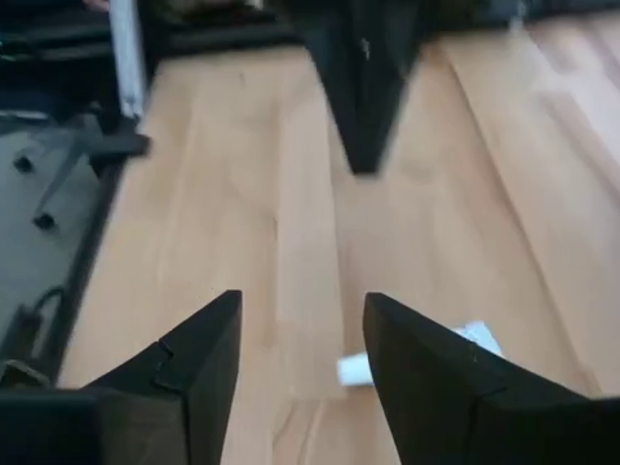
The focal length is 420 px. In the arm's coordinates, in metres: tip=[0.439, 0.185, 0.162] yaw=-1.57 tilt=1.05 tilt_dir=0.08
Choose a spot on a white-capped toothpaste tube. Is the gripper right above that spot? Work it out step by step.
White-capped toothpaste tube: at (354, 366)
Spot straight below the gripper: (330, 452)
Error right in the picture ≈ 0.019 m
Error up in the picture ≈ 0.042 m
Picture right, in the arm's axes = (cos(yaw), sin(yaw)) = (cos(-1.57), sin(-1.57)) = (0.001, -1.000)
Picture up, in the arm's axes = (-sin(yaw), cos(yaw)) = (1.000, 0.001)
Move = error right × picture right + error up × picture up = 0.019 × (0.001, -1.000) + 0.042 × (1.000, 0.001) = (0.042, -0.019) m
New position = tip + move = (0.439, 0.185) + (0.042, -0.019) = (0.481, 0.166) m
Length of the move = √(0.042² + (-0.019)²) = 0.046 m
Lined up (within 0.02 m)? 0.046 ≥ 0.02, so no
